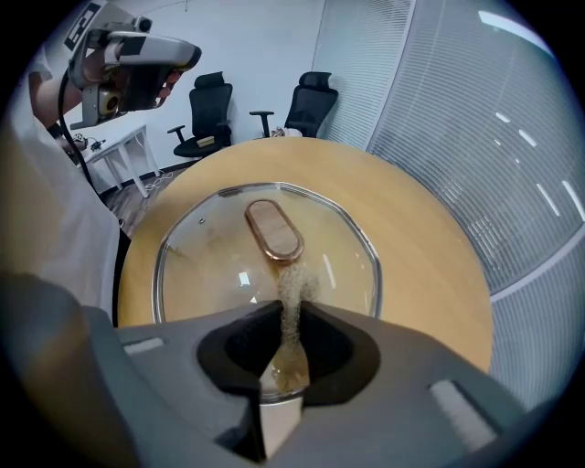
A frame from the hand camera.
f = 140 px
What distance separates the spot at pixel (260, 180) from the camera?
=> 28.3 cm.
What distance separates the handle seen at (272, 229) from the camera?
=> 11.8 cm.
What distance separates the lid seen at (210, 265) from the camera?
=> 15.9 cm.
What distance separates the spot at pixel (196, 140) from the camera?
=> 116.8 cm.
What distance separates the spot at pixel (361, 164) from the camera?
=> 44.4 cm.
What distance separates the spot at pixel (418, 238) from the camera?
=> 25.6 cm.
